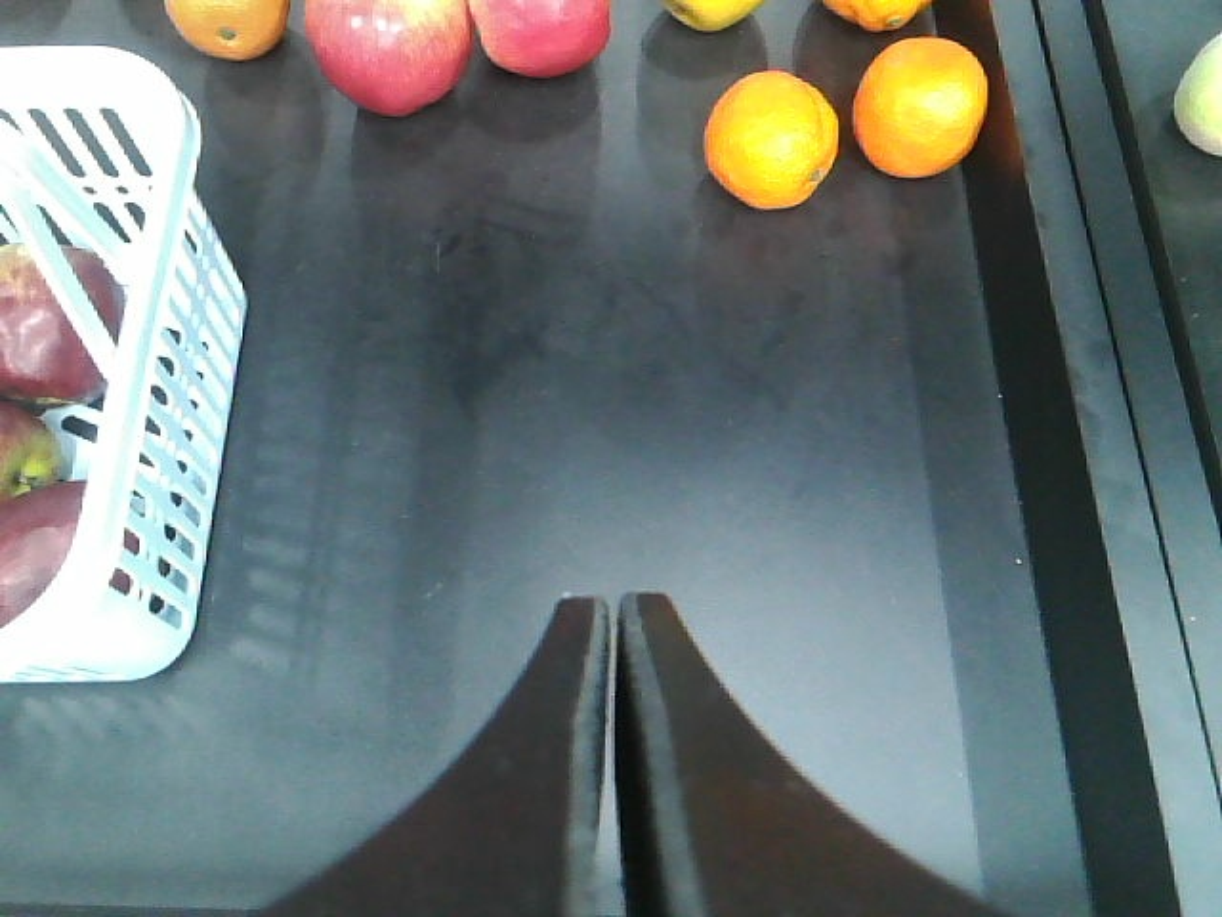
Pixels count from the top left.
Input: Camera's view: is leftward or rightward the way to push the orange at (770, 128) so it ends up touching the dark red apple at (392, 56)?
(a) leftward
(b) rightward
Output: (a) leftward
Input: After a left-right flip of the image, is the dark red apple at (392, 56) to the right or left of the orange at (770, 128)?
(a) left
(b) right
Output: (b) right
